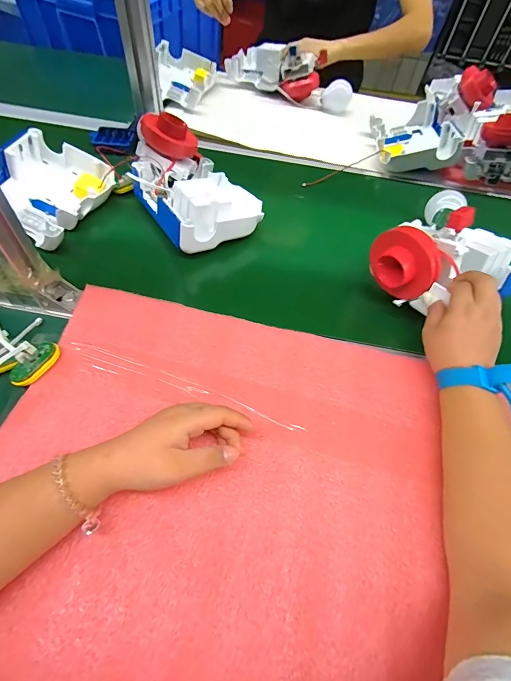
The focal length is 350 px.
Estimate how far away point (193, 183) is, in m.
0.474
